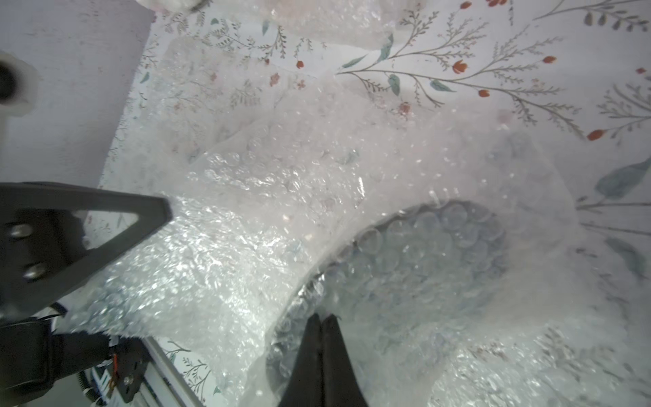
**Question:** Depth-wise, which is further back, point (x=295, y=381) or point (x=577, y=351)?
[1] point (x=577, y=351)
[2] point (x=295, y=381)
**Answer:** [1]

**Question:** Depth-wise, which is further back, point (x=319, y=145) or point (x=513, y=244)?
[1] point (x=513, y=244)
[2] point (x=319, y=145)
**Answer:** [2]

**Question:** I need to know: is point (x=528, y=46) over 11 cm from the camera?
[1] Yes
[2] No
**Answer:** [1]

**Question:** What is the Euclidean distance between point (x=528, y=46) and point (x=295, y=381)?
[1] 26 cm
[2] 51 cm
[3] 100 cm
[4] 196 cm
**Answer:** [1]

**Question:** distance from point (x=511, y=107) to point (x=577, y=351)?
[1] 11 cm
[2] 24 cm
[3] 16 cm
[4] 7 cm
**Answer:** [3]

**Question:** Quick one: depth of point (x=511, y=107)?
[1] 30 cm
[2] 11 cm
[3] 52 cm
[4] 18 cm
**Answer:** [4]

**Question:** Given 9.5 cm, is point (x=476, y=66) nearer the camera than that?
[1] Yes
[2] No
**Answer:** [2]

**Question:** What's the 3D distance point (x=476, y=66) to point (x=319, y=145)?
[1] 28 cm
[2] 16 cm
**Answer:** [2]

